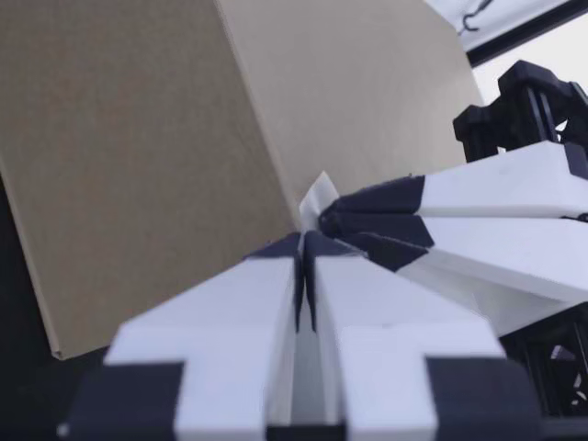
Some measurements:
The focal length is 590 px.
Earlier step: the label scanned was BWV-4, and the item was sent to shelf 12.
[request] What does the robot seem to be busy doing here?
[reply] It seems to be handling a brown cardboard box by its edge.
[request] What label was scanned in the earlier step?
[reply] BWV-4
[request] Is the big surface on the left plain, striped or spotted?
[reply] Plain
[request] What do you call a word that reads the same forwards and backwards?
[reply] A word that reads the same both ways is called a palindrome.
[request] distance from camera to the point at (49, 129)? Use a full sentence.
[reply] The point at (49, 129) lies at roughly 214 millimeters from the camera.
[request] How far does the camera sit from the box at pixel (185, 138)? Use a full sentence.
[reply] The distance between the lens and the box at pixel (185, 138) is 182 millimeters.
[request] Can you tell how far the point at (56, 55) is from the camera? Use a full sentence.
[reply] Seen from the camera, the point at (56, 55) lies at a depth of 210 millimeters.
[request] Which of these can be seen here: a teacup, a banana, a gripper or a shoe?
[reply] Gripper
